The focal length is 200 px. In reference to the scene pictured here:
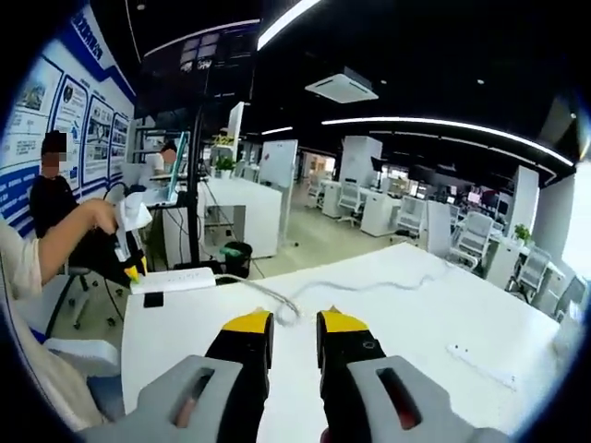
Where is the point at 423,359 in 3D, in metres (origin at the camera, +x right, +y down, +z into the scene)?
(0.254, 0.268, 0.250)

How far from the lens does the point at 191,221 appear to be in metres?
0.812

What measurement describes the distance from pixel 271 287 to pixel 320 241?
2.454 m

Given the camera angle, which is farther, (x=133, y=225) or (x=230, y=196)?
(x=230, y=196)

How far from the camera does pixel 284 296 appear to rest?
435 mm

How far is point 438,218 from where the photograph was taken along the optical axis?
1.065 m

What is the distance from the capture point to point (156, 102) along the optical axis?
53.3 centimetres

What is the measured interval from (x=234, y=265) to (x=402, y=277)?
1394 mm

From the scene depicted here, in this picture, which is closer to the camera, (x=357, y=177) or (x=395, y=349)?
(x=395, y=349)

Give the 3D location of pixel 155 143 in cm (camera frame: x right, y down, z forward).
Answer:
(-356.6, -207.5, 372.6)

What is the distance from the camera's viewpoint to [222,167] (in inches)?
109.45

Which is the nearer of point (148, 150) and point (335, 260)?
point (335, 260)

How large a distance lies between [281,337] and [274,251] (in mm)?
1894

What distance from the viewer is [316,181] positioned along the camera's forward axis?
15.980 ft

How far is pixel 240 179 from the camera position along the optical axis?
9.552ft

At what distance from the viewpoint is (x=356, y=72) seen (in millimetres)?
2124

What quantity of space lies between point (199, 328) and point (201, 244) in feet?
5.693

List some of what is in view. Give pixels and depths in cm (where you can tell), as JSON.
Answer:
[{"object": "white bar", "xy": [480, 365]}, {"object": "table", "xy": [415, 315], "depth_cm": 38.8}]
